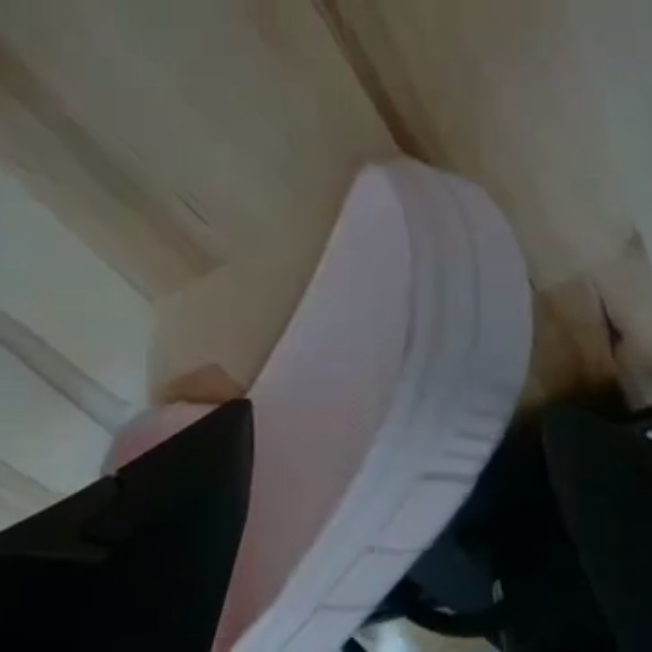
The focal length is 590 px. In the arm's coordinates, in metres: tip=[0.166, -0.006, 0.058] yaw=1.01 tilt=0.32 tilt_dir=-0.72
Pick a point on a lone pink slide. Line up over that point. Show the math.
Lone pink slide: at (401, 364)
Going straight down, the gripper lands at: (404, 433)
Gap right in the image ≈ -0.002 m
Gap up in the image ≈ 0.016 m
Image right, in the arm's axes = (cos(yaw), sin(yaw)) = (cos(1.01), sin(1.01)) = (0.532, 0.847)
Image up, in the arm's axes = (-sin(yaw), cos(yaw)) = (-0.847, 0.532)
Move = gap right × image right + gap up × image up = -0.002 × (0.532, 0.847) + 0.016 × (-0.847, 0.532) = (-0.015, 0.007) m
Target = tip + move = (0.166, -0.006) + (-0.015, 0.007) = (0.151, 0.001) m
Distance to move = √((-0.015)² + 0.007²) = 0.017 m
Already lined up (within 0.02 m)? 0.017 < 0.02, so yes
